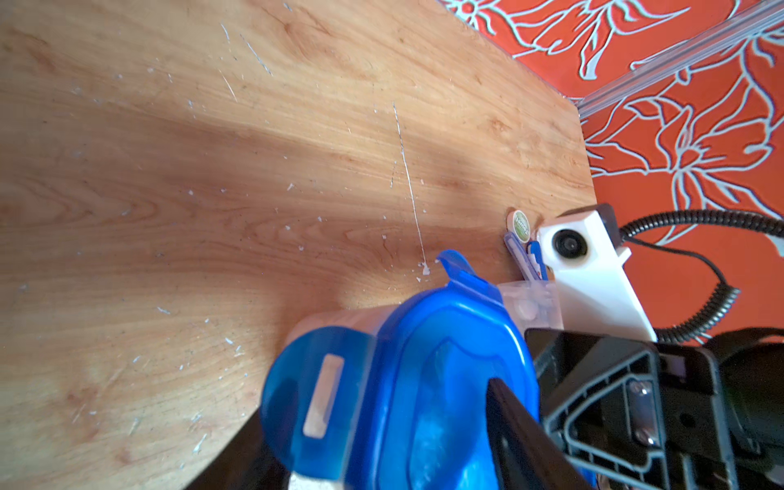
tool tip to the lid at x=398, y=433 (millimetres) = 20
